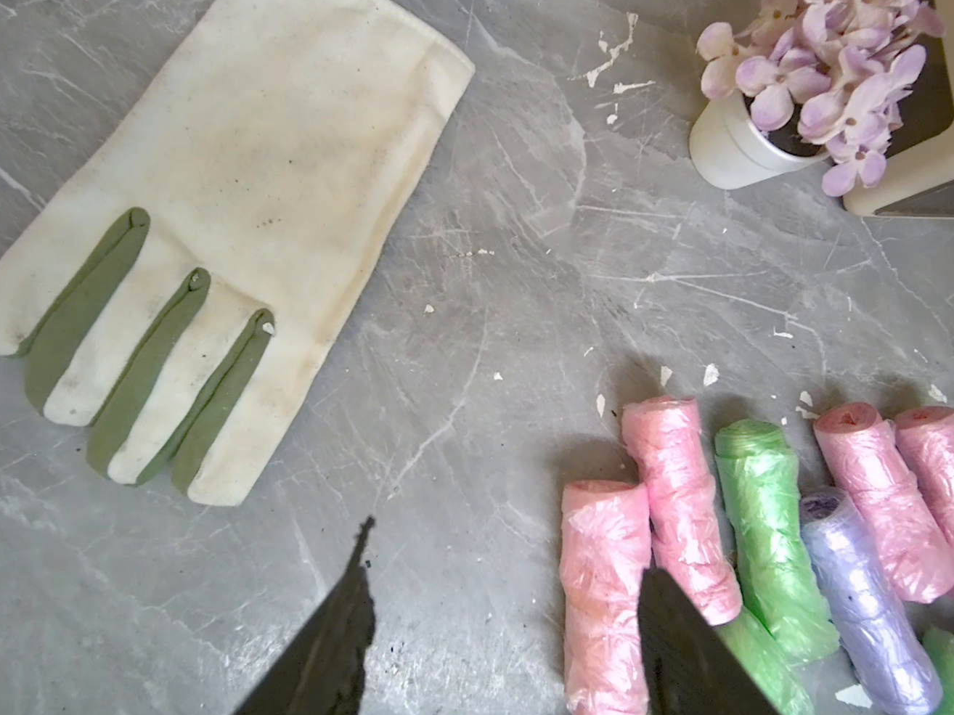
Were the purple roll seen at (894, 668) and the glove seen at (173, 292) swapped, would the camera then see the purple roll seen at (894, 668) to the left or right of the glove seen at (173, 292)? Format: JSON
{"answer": "left"}
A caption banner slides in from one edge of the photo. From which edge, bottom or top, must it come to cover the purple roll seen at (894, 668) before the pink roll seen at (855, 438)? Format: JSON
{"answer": "bottom"}
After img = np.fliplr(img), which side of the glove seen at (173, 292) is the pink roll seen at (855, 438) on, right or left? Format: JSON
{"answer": "left"}
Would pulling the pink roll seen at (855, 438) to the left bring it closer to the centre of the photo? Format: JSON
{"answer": "yes"}
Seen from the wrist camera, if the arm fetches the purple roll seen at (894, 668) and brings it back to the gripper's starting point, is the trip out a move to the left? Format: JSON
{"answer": "no"}
